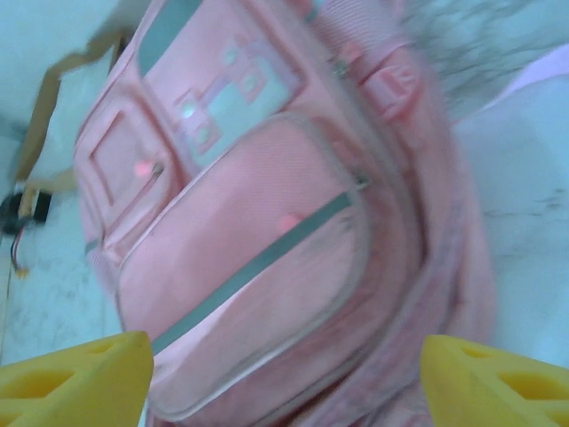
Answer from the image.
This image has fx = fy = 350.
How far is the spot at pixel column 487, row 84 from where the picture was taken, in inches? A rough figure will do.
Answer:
10 inches
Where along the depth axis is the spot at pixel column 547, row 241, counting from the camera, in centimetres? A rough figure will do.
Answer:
22 centimetres
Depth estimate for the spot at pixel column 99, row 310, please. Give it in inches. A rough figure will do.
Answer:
17 inches
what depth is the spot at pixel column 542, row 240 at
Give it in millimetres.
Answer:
219 millimetres
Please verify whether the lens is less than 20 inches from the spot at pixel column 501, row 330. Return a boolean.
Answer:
true
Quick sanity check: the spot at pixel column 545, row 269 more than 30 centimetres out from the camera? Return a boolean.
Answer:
false
